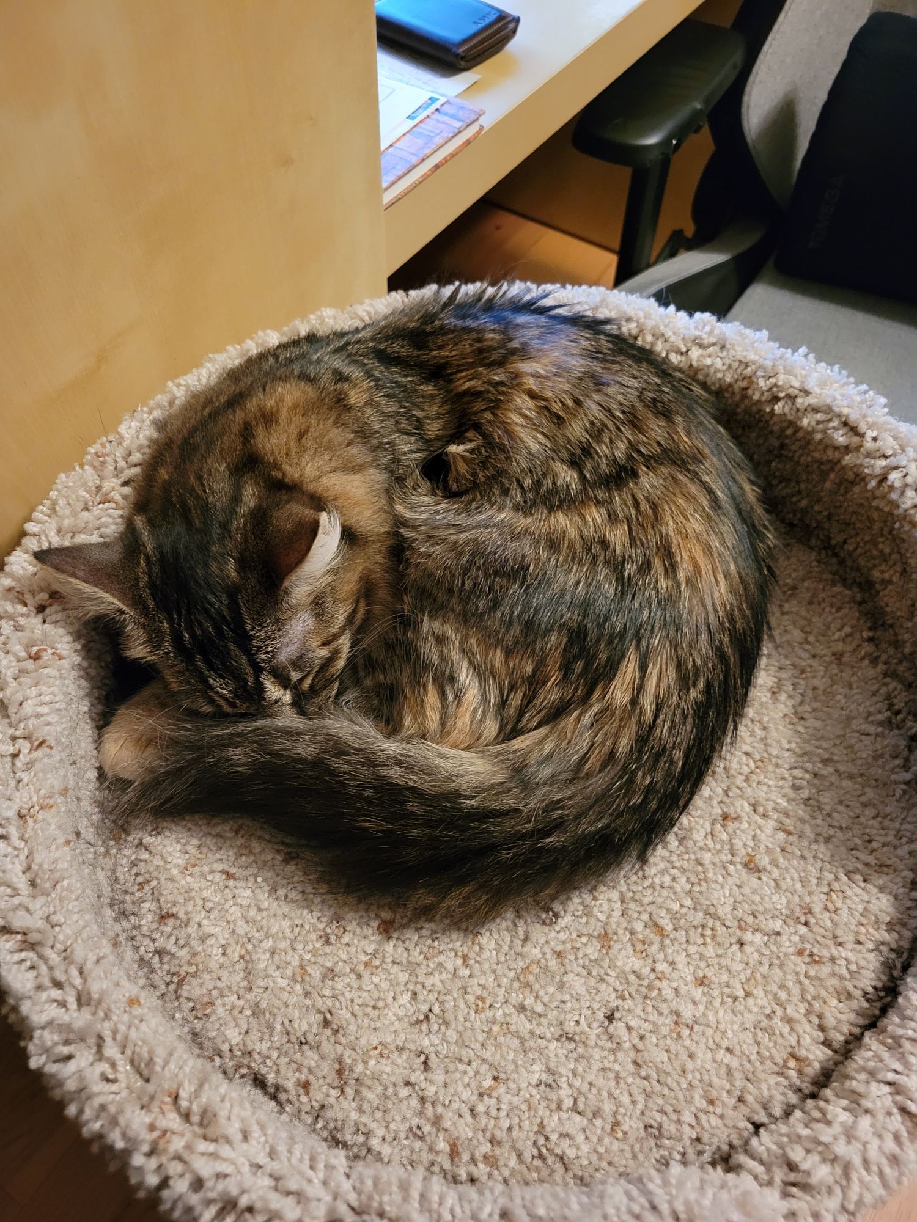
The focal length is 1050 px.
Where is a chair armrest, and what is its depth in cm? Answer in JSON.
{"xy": [661, 96], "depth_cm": 88.1}
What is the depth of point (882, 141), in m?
0.944
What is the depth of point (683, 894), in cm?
67.9
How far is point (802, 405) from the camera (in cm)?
77.7
